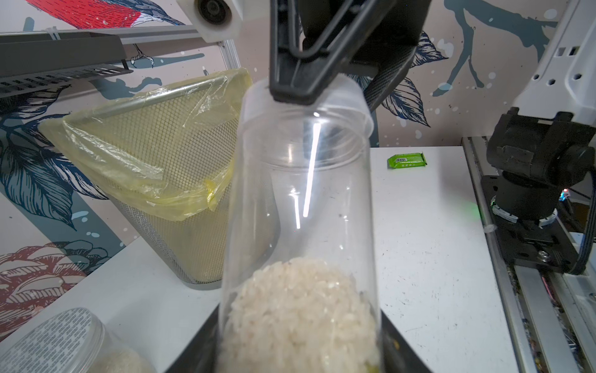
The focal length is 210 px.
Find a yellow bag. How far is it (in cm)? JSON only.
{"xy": [145, 145], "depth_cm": 21.9}
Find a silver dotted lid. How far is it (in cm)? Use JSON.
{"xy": [64, 342], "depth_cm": 18.9}
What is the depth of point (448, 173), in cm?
46.1
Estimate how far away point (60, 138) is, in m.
0.20
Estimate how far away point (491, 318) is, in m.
0.23
